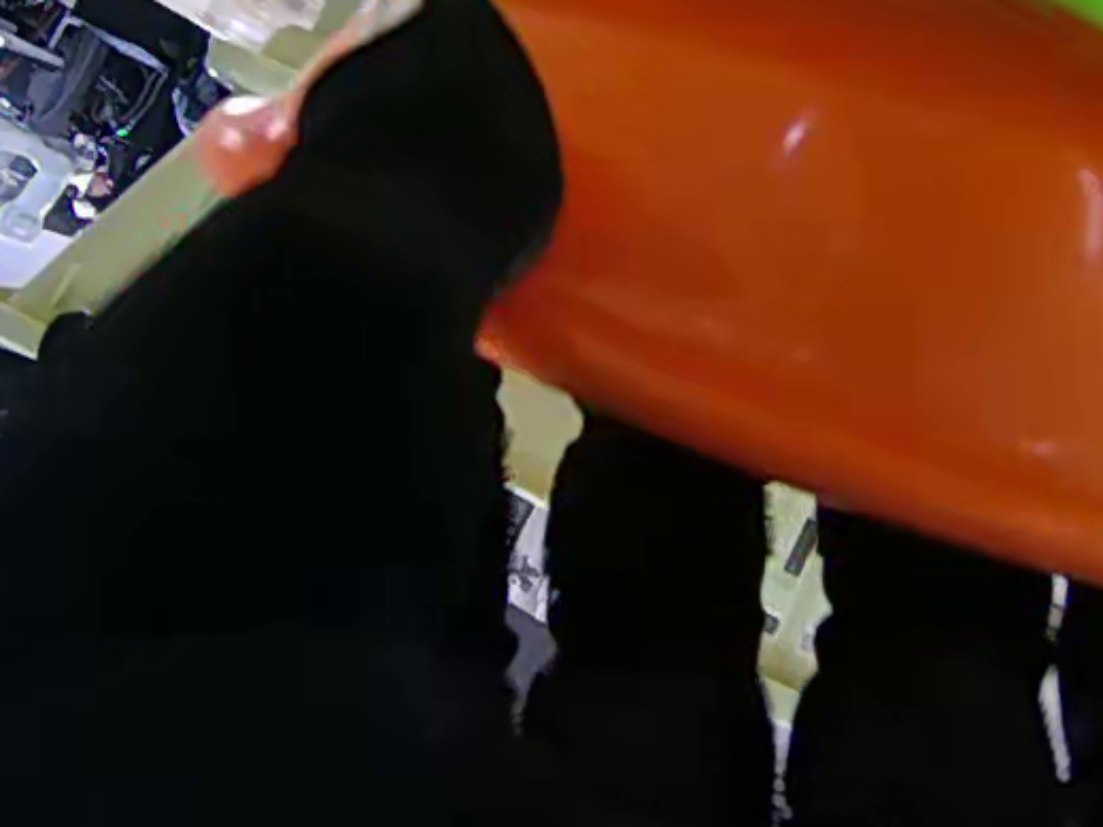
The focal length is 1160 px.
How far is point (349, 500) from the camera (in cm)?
6.6
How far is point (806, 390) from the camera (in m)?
0.10
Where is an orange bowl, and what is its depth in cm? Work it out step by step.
Pixel: (946, 271)
Opposite edges: (834, 500), (1033, 2)
Size in pixels = sqrt((1033 - 834)**2 + (500 - 2)**2) = 536 px
Actual size ~ 5.1 cm
Distance from the camera = focal length * actual size / size in pixels = 1160 * 5.1 / 536 = 11.0 cm
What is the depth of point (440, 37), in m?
0.09
